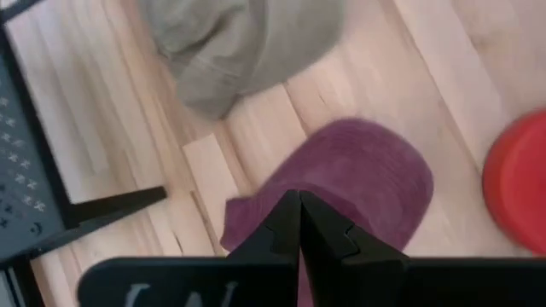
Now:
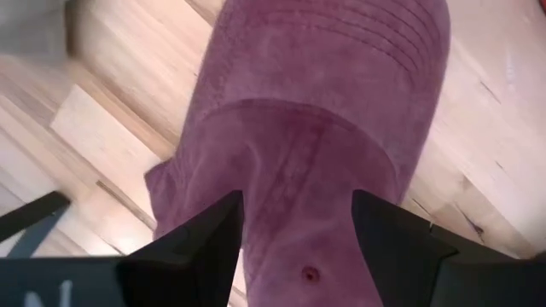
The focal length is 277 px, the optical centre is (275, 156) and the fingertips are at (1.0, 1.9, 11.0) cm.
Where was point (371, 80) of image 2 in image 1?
[384, 202]
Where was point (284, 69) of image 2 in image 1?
[343, 179]
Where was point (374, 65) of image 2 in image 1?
[388, 196]
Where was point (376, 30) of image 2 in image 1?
[394, 180]
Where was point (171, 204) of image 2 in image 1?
[240, 224]
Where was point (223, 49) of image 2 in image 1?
[312, 155]
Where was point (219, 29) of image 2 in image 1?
[313, 142]
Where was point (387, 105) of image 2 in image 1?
[389, 220]
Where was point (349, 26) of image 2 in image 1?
[382, 172]
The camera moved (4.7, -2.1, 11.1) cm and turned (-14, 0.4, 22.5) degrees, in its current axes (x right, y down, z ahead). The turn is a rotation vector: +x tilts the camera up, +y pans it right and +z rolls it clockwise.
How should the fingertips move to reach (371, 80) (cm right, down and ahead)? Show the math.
In image 1: (384, 202)
Lens distortion: small, but there's too little parallax to triangulate reliably
Depth by eye ~ 13.8 cm
Right of the camera = (x - centre x) * depth / focal length = (371 - 275) * 13.8 / 277 = 4.8 cm
Down from the camera = (y - centre y) * depth / focal length = (80 - 156) * 13.8 / 277 = -3.8 cm
Offset = (right, down, depth) - fingertips = (4.8, -3.8, 13.8) - (1.0, 1.9, 11.0) = (3.8, -5.7, 2.8) cm
Between the fingers? no
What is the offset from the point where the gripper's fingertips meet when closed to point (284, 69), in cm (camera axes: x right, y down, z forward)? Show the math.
In image 1: (343, 179)
Lens distortion: small
With the camera's turn undone = (343, 179) rotated by (14, -0.4, -22.5) degrees = (333, 84)
Shift in x = 333 - 284 = 49 px
Pixels from centre = 333 - 275 = 58 px
Depth = (focal length * move right - pixels from centre * move ahead) / shift = (277 * 4.7 - 58 * 11.1) / 49 = (1301.9 - 643.8) / 49 = 658.1 / 49 = 13.4 cm
Right of the camera = (x - centre x) * depth / focal length = (284 - 275) * 13.4 / 277 = 0.4 cm
Down from the camera = (y - centre y) * depth / focal length = (69 - 156) * 13.4 / 277 = -4.2 cm
Offset = (right, down, depth) - fingertips = (0.4, -4.2, 13.4) - (1.0, 1.9, 11.0) = (-0.6, -6.1, 2.4) cm
Between the fingers? no
